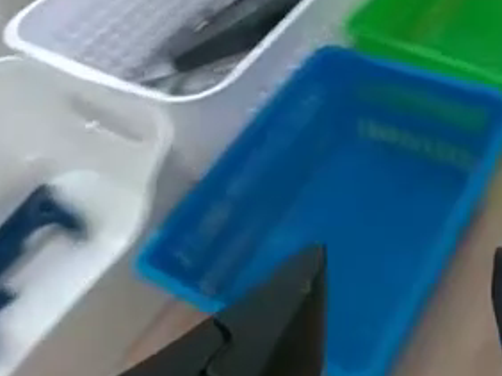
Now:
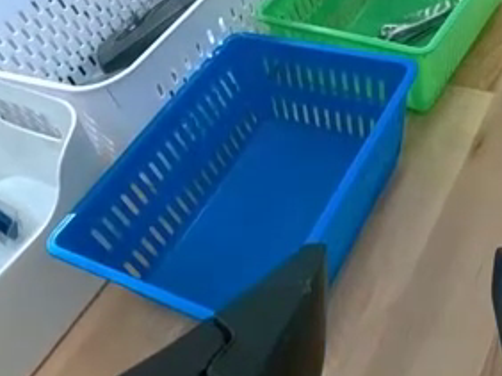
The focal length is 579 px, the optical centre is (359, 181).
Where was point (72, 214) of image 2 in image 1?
[158, 231]
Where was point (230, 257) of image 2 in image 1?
hidden
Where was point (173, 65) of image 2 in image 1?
[263, 77]
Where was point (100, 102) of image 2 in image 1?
[187, 111]
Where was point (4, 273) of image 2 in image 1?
[91, 285]
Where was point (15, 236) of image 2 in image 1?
[86, 238]
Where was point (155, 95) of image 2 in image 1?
[241, 106]
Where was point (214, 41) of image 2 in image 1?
[301, 53]
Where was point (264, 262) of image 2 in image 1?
[343, 291]
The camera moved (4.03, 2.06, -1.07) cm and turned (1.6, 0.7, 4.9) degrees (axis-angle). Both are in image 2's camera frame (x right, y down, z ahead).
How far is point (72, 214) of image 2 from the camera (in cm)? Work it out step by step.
Same point in image 1: (158, 231)
Lens distortion: small
Without the rotation = (158, 231) rotated by (-1.6, -0.7, -4.9) degrees = (155, 265)
Shift in x = 155 - 72 = 83 px
Pixels from centre = 155 - 359 = -204 px
Depth = (focal length · move right - pixels from centre · move ahead) / shift = (579 · 4.03 - (-204) · (-1.07)) / 83 = (2333.37 - 218.28) / 83 = 2115.09 / 83 = 25.5 cm
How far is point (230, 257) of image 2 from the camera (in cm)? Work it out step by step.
Same point in image 1: hidden, so can't triangulate
Depth ≈ 28.9 cm
